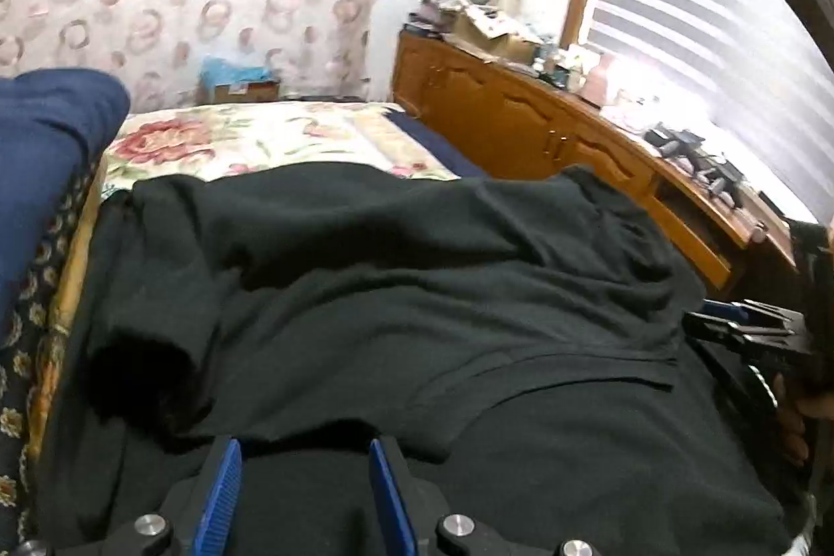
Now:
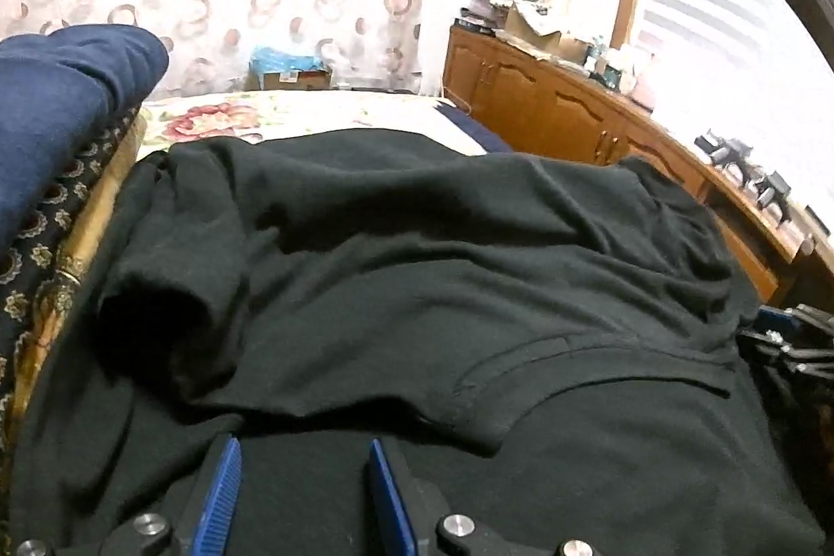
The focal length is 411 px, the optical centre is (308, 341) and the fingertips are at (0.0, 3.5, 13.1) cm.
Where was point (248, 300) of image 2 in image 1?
[220, 340]
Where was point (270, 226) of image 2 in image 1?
[233, 266]
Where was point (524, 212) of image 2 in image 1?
[467, 235]
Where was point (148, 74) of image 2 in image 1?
[113, 120]
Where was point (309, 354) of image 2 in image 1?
[277, 385]
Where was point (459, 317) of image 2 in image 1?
[410, 341]
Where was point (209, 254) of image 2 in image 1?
[185, 304]
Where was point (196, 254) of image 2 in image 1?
[172, 305]
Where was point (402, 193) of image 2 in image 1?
[353, 229]
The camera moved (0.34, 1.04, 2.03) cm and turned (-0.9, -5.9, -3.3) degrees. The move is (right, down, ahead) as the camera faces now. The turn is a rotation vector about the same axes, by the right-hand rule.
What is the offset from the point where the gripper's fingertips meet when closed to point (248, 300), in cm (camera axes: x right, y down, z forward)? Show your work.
Same point in image 1: (220, 340)
Lens distortion: small
Corrected for the turn = (220, 340) rotated by (0.9, 5.9, 3.3) degrees = (264, 330)
Shift in y = 330 - 300 = 30 px
Pixels from centre = 330 - 341 = -11 px
Depth = (focal length * move down - pixels from centre * move ahead) / shift = (411 * 1.04 - (-11) * 2.03) / 30 = (427.44 - (-22.33)) / 30 = 449.77 / 30 = 15.0 cm
Right of the camera = (x - centre x) * depth / focal length = (248 - 308) * 15.0 / 411 = -2.2 cm
Down from the camera = (y - centre y) * depth / focal length = (300 - 341) * 15.0 / 411 = -1.5 cm
From the fingertips = (right, down, depth) - fingertips = (-2.2, -1.5, 15.0) - (0.0, 3.5, 13.1) = (-2.2, -5.0, 1.9) cm
Between the fingers? no
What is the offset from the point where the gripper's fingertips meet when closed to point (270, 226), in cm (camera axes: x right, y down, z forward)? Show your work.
Same point in image 1: (233, 266)
Lens distortion: too large to triangulate
Depth by eye ~ 18.1 cm
Right of the camera = (x - centre x) * depth / focal length = (270 - 308) * 18.1 / 411 = -1.7 cm
Down from the camera = (y - centre y) * depth / focal length = (226 - 341) * 18.1 / 411 = -5.1 cm
From the fingertips = (right, down, depth) - fingertips = (-1.7, -5.1, 18.1) - (0.0, 3.5, 13.1) = (-1.7, -8.6, 5.0) cm
Between the fingers? no
